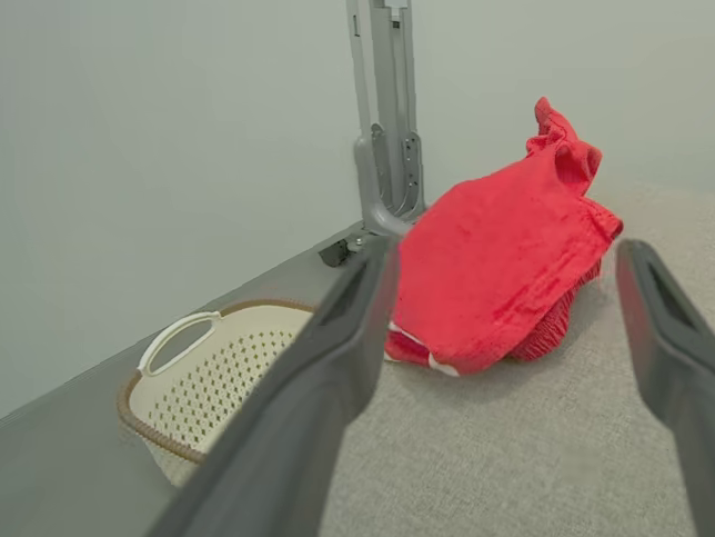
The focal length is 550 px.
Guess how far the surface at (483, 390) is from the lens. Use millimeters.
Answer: Roughly 314mm.
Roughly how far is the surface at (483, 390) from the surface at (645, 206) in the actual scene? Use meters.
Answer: The distance is about 0.283m.
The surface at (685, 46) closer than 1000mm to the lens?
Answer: yes
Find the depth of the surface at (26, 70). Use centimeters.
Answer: Its depth is about 70.0cm.
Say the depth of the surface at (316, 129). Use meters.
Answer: I'd estimate 1.001m.
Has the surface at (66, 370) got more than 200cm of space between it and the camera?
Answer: no
